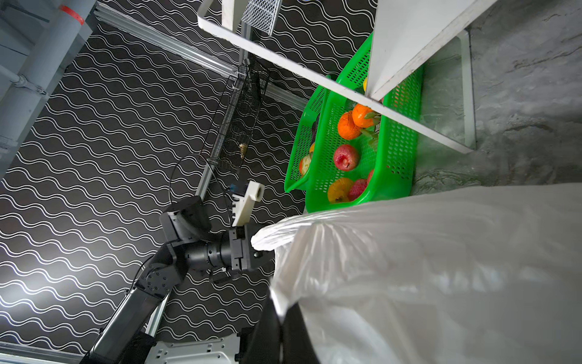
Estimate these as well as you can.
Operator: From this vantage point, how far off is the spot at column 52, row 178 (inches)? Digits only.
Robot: 25.1
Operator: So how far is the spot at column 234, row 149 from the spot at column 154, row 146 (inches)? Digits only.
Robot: 11.0
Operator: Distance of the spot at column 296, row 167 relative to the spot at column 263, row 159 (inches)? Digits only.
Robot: 5.4
